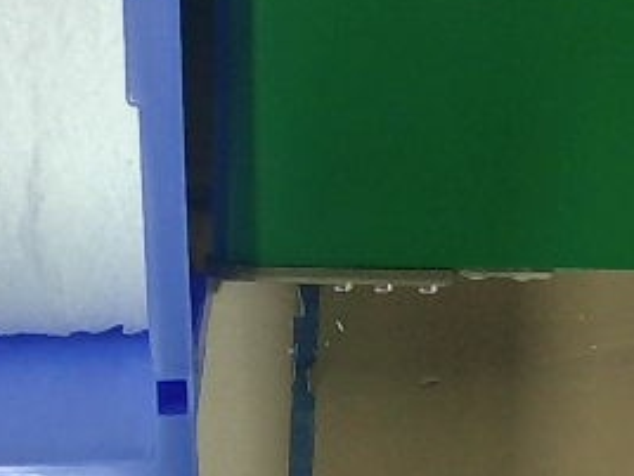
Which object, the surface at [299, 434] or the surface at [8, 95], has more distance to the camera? the surface at [299, 434]
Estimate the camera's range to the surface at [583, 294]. 17.6 inches
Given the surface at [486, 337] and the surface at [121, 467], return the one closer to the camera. the surface at [121, 467]
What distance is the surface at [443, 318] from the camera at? 17.5 inches
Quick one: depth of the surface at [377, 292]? 17.4 inches
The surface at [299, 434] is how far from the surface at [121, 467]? 6.1 inches
